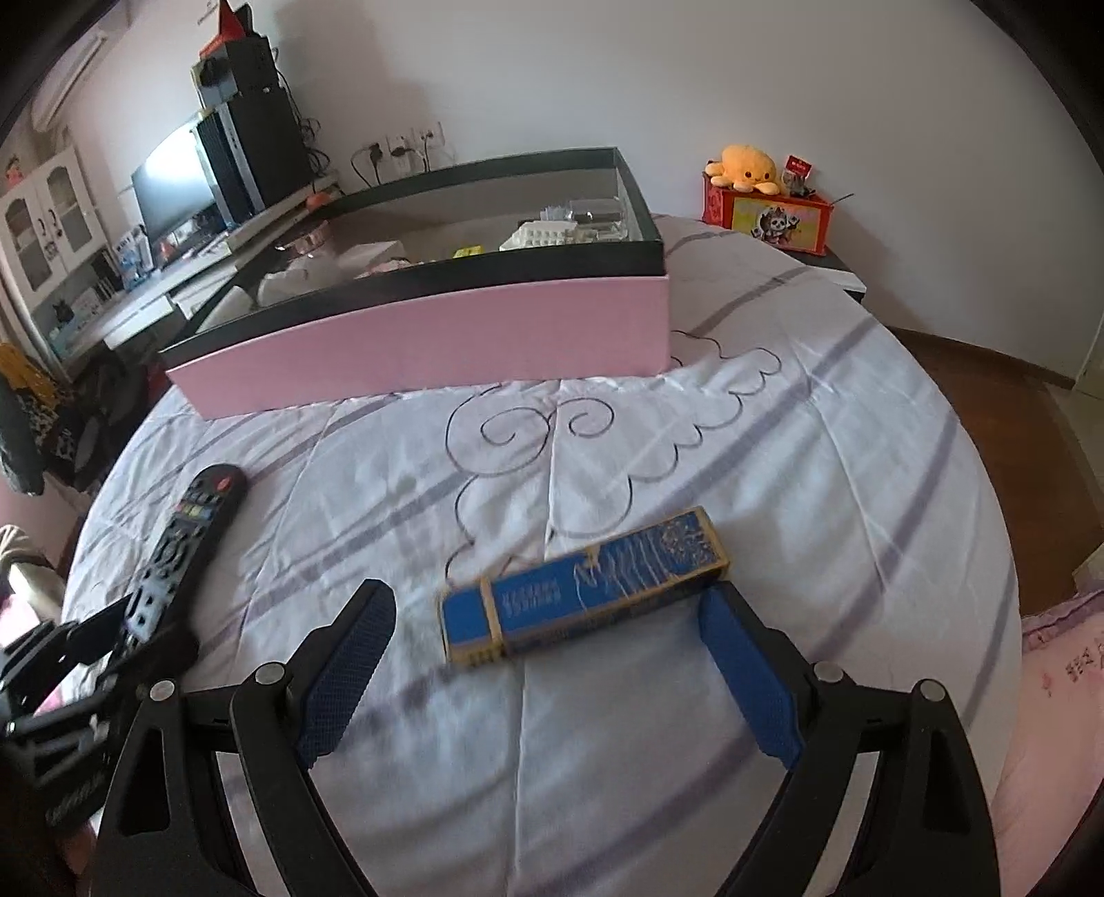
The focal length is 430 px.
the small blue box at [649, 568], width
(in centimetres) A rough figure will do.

2 cm.

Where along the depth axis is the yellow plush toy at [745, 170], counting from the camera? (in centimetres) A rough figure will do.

74 cm.

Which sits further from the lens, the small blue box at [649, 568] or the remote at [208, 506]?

The remote.

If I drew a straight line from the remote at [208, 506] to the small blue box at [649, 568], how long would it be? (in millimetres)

181 mm.

